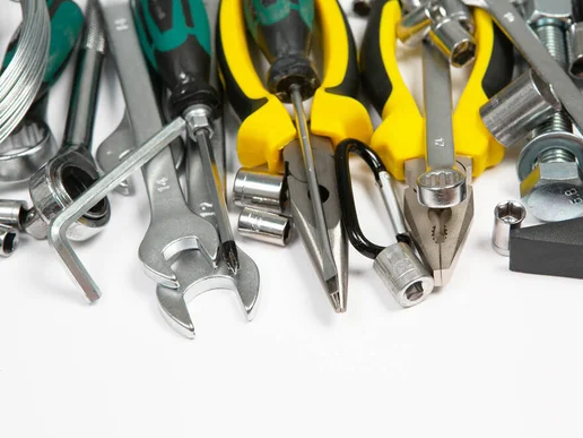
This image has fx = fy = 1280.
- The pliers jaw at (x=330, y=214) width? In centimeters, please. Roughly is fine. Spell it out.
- Two centimetres
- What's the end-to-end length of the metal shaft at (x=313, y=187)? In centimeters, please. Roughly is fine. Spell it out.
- Eight centimetres
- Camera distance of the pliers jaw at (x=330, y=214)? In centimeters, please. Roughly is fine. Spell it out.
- Fifty-one centimetres
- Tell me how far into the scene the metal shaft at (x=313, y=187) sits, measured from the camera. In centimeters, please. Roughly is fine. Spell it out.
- Fifty-one centimetres
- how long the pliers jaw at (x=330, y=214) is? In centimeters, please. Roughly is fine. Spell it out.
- Seven centimetres
